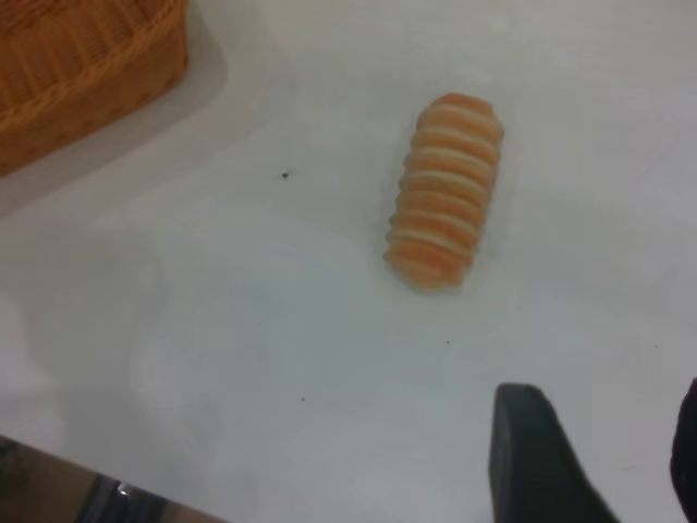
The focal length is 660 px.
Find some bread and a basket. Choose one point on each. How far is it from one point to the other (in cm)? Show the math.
Bread: pixel (447, 184), depth ≈ 44.4 cm
Basket: pixel (54, 95), depth ≈ 47.3 cm
Offset in the image plane ≈ 28.1 cm
Depth offset = 47.3 - 44.4 = 2.9 cm
Straight-line distance = √(offset in the image plane² + depth offset²) = √(28.1² + 2.9²) = 28.2 cm
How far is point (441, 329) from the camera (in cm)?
44.9
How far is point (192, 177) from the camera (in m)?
0.521
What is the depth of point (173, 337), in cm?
47.2
